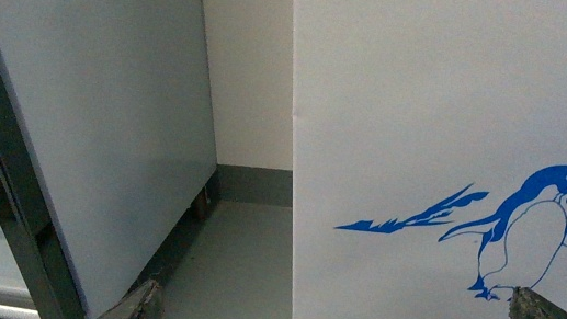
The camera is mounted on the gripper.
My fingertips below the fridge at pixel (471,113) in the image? Yes.
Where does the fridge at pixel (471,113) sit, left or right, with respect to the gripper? Right.
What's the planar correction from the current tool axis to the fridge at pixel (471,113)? 110 mm right, 23 mm down.
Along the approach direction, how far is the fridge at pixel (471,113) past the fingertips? 211 mm.
